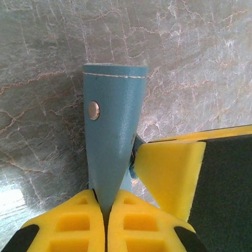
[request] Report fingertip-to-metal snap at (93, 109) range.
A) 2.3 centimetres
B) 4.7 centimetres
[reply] B) 4.7 centimetres
